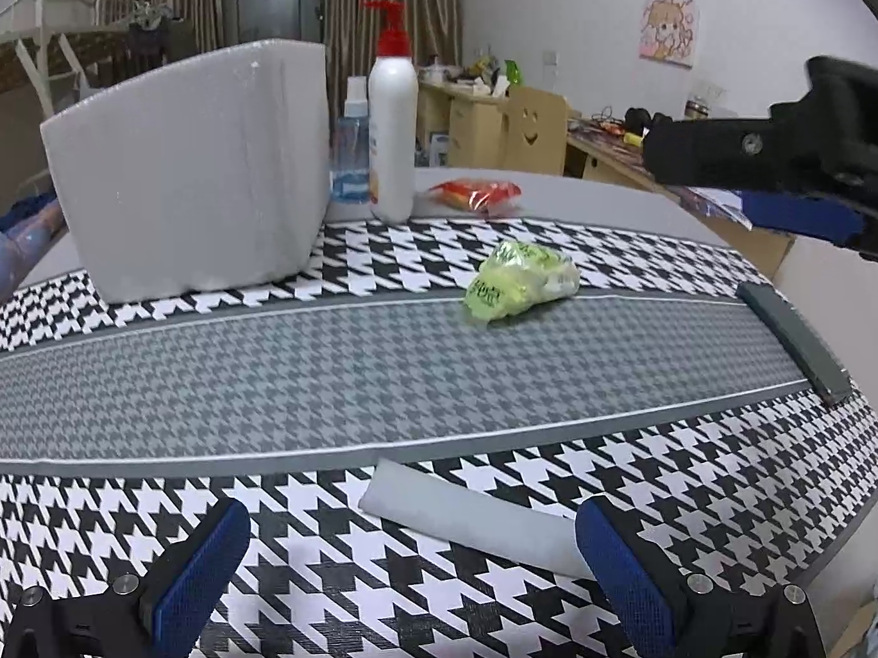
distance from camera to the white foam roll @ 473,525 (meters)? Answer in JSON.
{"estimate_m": 0.140}

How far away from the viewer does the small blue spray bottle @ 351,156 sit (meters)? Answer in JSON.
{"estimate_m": 0.330}

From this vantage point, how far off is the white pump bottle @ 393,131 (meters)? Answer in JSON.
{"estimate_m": 0.261}

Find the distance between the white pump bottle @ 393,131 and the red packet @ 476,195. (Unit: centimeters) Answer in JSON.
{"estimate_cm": 10.5}

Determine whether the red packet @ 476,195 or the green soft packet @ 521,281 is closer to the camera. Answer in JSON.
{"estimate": "green soft packet"}

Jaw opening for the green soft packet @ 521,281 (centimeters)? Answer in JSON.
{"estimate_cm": 4.2}

